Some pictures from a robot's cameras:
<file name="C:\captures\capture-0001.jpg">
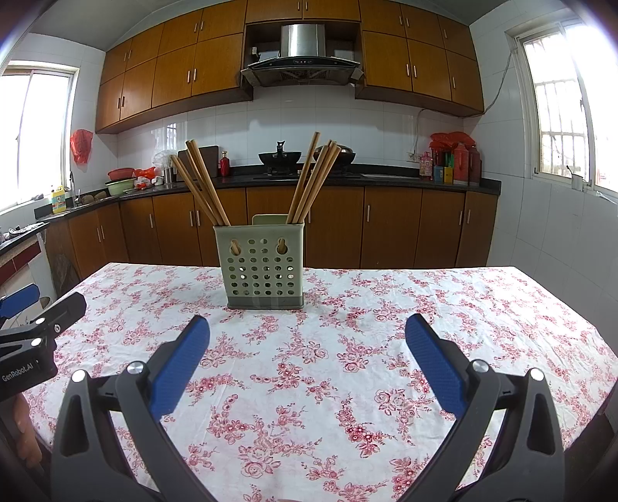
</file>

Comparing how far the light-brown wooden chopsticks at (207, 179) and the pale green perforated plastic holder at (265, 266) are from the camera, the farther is the pale green perforated plastic holder.
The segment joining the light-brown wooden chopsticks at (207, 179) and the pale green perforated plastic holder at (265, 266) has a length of 0.15 m.
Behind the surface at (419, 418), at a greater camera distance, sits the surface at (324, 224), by 1.30 m.
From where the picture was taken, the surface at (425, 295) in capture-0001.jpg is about 0.40 m away.
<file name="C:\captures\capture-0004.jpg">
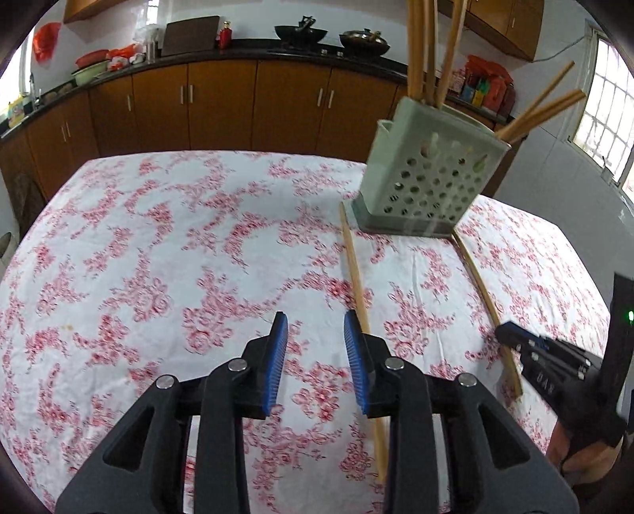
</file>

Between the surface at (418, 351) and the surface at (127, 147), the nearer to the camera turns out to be the surface at (418, 351).
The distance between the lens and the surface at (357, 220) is 0.25 m.
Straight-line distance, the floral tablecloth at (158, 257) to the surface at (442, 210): 0.28 m.
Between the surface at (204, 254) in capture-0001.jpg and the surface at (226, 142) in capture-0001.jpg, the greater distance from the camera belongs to the surface at (226, 142) in capture-0001.jpg.
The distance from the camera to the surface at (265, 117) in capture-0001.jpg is 1.71 m.
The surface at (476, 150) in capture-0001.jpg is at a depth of 1.45 m.
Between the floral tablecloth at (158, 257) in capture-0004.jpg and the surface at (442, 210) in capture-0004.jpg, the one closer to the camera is the floral tablecloth at (158, 257) in capture-0004.jpg.
